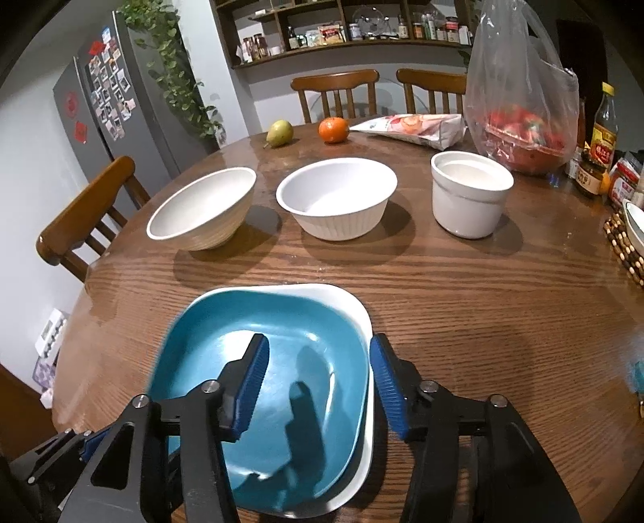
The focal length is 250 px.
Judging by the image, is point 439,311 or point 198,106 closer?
point 439,311

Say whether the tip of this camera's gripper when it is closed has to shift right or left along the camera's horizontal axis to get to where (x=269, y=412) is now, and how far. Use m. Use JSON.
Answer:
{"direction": "left", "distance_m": 0.032}

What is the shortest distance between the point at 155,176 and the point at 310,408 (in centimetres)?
139.2

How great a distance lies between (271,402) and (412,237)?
187 millimetres

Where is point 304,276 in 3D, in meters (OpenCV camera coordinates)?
(-0.013, 0.002, 0.216)

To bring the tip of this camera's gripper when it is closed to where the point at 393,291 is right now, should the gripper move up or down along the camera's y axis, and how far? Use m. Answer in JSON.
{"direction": "up", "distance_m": 0.023}

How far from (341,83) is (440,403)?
4.270 ft

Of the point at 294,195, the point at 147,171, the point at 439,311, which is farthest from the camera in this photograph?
the point at 147,171

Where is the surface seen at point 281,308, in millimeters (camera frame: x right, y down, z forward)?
(-26, 23, 165)

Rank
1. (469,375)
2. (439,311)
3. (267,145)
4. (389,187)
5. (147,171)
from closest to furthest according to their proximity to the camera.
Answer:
(469,375)
(439,311)
(389,187)
(267,145)
(147,171)

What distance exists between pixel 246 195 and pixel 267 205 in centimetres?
8.9

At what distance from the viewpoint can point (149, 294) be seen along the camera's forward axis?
0.796 ft

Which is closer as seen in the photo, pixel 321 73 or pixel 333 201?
pixel 333 201

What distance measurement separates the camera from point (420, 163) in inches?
13.06

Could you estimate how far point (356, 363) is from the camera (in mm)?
134

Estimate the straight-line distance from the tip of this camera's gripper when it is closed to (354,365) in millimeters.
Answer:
25

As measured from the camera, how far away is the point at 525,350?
0.420 ft

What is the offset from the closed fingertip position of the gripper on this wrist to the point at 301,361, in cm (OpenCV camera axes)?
(-1.3, 1.9, 2.3)

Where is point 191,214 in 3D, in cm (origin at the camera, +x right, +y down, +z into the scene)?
(-17.1, -8.0, 29.2)

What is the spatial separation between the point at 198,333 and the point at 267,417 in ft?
0.280

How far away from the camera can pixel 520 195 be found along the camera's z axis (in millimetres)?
247

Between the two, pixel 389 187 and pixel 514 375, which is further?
pixel 389 187

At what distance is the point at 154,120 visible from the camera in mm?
842

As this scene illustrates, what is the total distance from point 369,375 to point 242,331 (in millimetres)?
97

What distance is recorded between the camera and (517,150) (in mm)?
245

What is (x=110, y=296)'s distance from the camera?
0.260m

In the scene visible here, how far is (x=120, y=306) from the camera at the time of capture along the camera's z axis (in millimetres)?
240
